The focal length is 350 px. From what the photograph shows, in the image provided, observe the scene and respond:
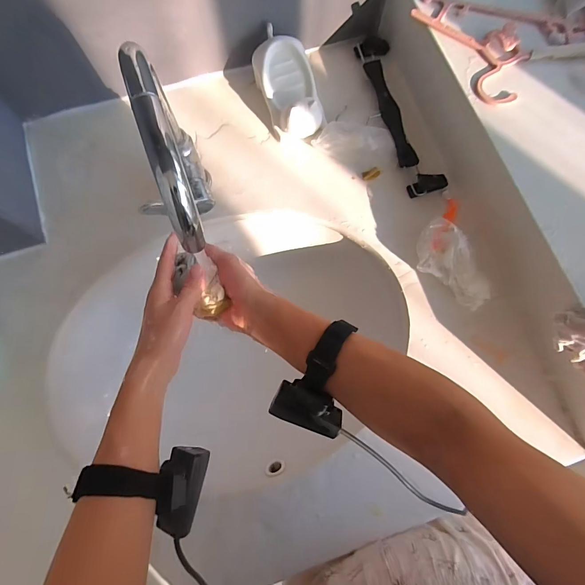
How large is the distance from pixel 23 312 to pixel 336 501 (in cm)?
46.5

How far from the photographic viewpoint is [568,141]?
0.433m

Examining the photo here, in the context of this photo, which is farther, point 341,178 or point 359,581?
point 341,178

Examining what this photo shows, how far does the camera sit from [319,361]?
321mm

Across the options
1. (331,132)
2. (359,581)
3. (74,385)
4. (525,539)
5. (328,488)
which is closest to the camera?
(525,539)

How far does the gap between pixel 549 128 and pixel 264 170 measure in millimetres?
379

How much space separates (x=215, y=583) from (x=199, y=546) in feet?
0.135

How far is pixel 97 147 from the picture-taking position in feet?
1.668

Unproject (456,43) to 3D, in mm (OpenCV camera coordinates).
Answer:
(222, -337, 468)

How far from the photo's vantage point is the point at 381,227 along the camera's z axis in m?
0.510

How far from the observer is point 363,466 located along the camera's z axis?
419 mm

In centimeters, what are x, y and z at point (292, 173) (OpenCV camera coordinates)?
(0.0, -18.2, 52.7)

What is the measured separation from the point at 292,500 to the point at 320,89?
601 mm

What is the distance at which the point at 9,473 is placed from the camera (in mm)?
421

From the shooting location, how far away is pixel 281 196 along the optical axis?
528 millimetres

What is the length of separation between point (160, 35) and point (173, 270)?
1.172 ft

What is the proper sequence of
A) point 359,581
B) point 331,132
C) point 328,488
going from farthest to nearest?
point 331,132 > point 328,488 > point 359,581

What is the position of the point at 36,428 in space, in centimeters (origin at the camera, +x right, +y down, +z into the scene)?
(-32.8, 17.5, 44.2)

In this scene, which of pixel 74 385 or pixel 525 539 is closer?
pixel 525 539

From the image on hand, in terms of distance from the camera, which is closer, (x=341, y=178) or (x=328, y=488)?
(x=328, y=488)

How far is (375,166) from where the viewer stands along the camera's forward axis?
517 millimetres

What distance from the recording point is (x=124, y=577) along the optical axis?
0.799 ft

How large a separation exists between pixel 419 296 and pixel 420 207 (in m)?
0.141
